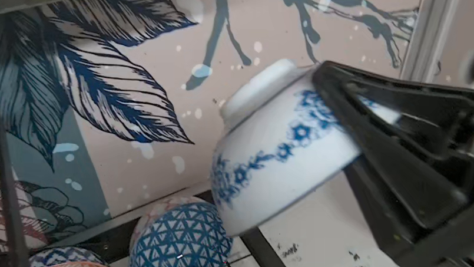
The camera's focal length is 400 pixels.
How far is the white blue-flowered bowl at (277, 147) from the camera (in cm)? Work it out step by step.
True size ≈ 6.5 cm
Opposite edges: (210, 177), (328, 107)
Size in pixels = sqrt((328 - 210)^2 + (177 - 107)^2) = 137 px
Distance from the camera = focal length * true size / size in pixels = 400 * 6.5 / 137 = 19.0 cm
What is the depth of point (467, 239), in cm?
14.2
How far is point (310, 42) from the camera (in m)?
0.59
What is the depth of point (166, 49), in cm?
48.9
